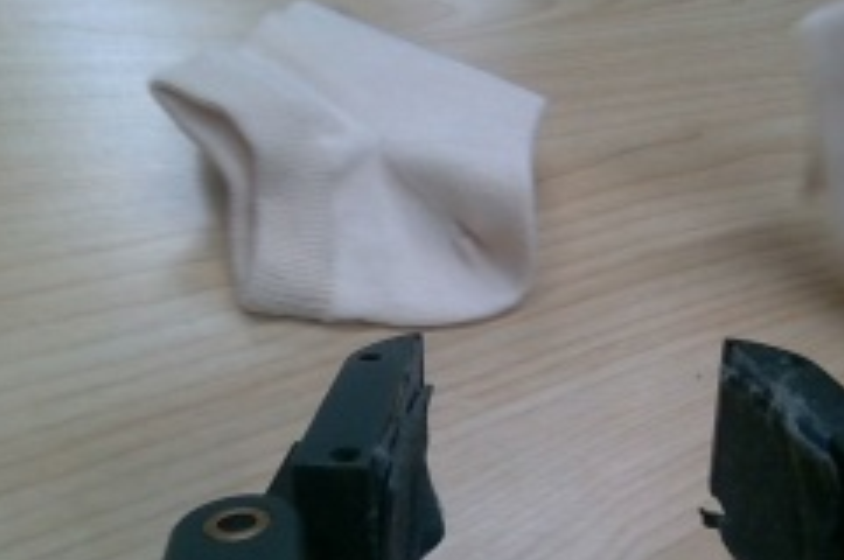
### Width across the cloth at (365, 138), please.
That'd be about 7.4 cm.

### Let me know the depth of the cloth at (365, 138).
18.7 cm, roughly.

